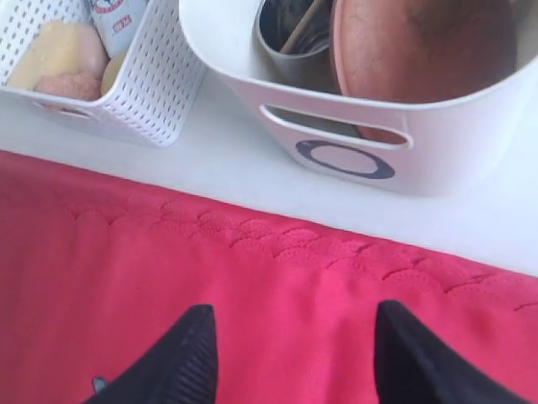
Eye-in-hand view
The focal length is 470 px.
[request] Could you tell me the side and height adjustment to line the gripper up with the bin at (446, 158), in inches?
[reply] right 3.1 inches; up 0.5 inches
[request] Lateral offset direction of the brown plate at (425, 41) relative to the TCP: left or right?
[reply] right
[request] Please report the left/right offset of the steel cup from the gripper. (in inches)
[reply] right 0.2 inches
